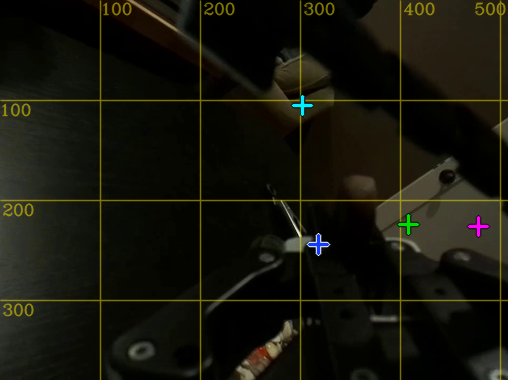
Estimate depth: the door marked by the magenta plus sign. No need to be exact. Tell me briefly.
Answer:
It's roughly 1.8 m from the lens.
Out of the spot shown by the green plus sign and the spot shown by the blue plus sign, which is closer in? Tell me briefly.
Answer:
The spot shown by the blue plus sign is closest.
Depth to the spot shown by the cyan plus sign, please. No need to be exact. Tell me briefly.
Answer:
It's roughly 1.9 m from the lens.
